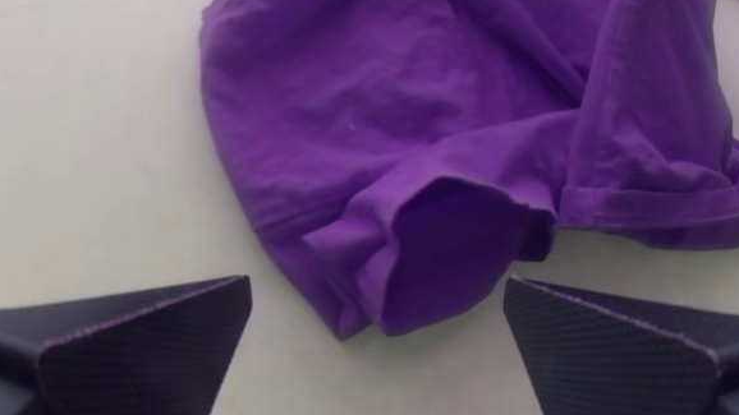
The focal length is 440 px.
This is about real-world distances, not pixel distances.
point-to-point distance the spot at pixel (197,355)–the spot at pixel (601,129): 21 cm.
camera depth of the spot at pixel (711,68): 21 cm.
the spot at pixel (192,120) distance to camera: 23 cm.
the spot at pixel (601,129) rearward offset from the spot at pixel (197,355): 12 cm.
